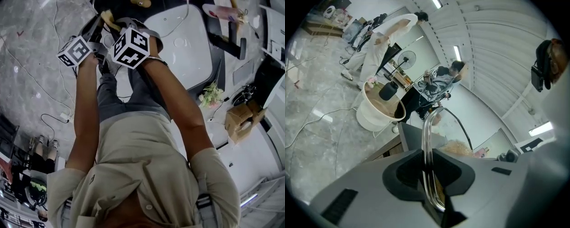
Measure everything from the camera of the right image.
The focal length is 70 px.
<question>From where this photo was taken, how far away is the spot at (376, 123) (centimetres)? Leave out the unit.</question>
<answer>65.9</answer>
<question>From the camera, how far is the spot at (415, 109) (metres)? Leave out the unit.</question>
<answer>1.069</answer>
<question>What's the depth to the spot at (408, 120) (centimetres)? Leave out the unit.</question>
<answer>184.3</answer>
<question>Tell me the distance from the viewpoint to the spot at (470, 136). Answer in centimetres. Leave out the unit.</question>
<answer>242.8</answer>
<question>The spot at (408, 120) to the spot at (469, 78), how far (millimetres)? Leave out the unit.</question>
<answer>2941</answer>
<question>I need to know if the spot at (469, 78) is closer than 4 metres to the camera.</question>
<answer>yes</answer>
